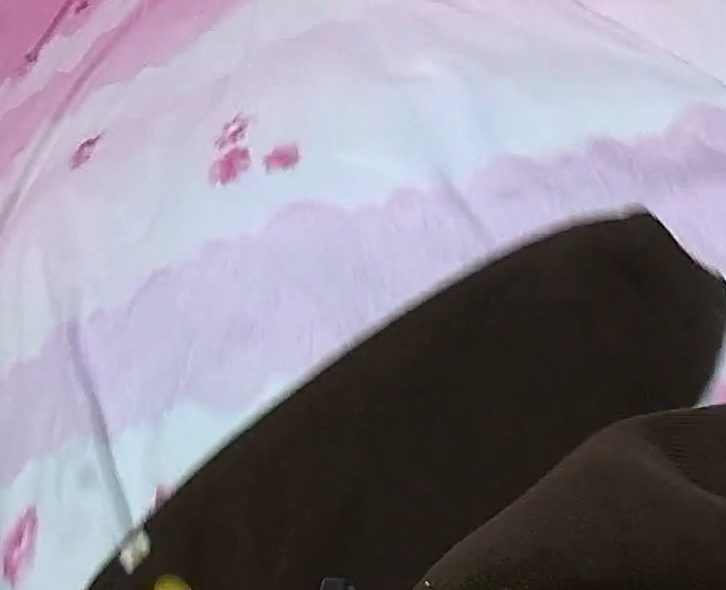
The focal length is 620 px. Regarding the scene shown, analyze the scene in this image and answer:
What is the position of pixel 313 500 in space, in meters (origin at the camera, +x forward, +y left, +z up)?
(0.332, 0.028, -0.114)

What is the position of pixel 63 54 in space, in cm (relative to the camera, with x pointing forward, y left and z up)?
(98.7, 54.1, 46.4)

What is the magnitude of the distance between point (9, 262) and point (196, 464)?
0.41 m

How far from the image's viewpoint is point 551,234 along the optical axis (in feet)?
1.17

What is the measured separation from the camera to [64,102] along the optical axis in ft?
2.73

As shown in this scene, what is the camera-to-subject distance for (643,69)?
41.4 cm

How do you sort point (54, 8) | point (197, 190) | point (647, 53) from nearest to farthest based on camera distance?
point (647, 53) < point (197, 190) < point (54, 8)

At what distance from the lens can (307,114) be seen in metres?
0.52

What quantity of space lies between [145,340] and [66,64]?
0.74 meters

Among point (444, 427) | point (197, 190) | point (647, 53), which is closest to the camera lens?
point (444, 427)

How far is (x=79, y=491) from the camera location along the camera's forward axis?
0.44 m

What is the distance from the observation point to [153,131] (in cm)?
63.2

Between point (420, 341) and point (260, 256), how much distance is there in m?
0.16

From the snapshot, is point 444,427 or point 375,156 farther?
point 375,156

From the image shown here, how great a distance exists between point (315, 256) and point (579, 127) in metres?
0.21

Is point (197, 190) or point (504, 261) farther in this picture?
point (197, 190)

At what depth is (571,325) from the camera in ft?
1.07

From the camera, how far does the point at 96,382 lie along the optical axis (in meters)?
0.49

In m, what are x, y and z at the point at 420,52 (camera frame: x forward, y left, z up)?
(0.517, -0.046, 0.215)

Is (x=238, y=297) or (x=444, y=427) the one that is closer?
(x=444, y=427)

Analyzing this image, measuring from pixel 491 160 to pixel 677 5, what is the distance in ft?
0.75

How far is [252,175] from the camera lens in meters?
0.50

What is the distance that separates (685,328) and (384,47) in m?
0.37
